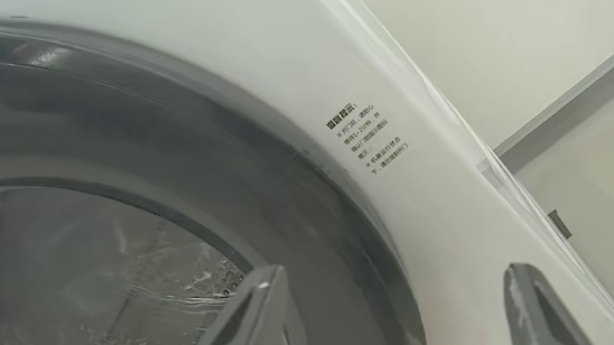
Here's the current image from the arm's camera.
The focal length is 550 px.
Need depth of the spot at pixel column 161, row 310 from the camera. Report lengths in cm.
~46.3 cm
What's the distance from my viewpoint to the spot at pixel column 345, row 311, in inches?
~14.9 in
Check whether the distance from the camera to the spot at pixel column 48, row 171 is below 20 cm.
no
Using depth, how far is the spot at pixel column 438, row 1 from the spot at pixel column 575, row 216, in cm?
~40.1 cm
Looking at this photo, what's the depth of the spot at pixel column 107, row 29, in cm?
~34.4 cm
